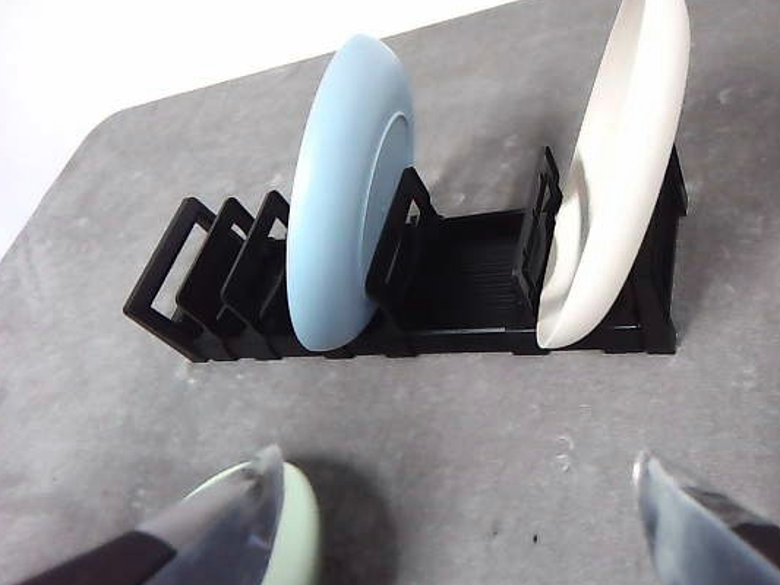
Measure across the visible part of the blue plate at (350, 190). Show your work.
True size: about 18.2 cm
Edges: (307, 350), (384, 45)
Apparent size = sqrt((384 - 307)^2 + (350 - 45)^2) = 315 px
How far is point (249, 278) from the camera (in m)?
0.500
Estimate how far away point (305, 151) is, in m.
0.322
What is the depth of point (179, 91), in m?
0.872
